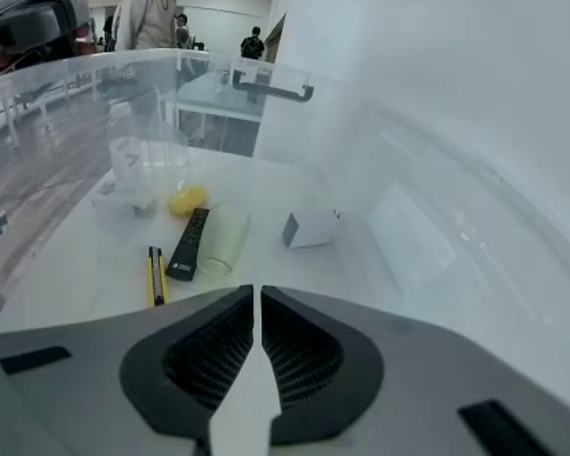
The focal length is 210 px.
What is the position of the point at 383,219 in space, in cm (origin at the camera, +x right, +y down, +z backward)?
(16.2, -1.0, -33.7)

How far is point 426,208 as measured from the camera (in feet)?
0.873

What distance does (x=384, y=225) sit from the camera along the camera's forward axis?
13.08 inches

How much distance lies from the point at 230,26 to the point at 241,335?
5870 mm

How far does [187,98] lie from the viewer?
1.161ft

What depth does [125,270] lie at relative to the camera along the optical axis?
26.9 centimetres

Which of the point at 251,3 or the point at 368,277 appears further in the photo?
the point at 251,3

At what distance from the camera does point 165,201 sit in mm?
387

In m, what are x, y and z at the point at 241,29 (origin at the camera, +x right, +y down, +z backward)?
(-0.881, -4.621, -3.494)

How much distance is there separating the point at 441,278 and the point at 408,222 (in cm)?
8.9

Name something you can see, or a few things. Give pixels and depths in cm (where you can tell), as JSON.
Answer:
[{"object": "small white box", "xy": [311, 226], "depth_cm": 37.1}, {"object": "cup", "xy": [223, 240], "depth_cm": 30.6}, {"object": "clear container", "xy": [145, 161]}, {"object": "dark remote", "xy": [189, 241], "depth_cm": 32.1}, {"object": "basket", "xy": [86, 73]}, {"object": "yellow knife", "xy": [152, 273], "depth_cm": 27.5}]

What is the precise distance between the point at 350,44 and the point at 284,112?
0.356m

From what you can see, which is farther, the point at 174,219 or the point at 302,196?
the point at 302,196

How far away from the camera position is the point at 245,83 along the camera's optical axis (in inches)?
13.81

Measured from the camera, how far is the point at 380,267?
339mm

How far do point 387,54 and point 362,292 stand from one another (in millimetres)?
486

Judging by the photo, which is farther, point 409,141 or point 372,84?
point 372,84

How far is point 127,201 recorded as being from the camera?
0.318m
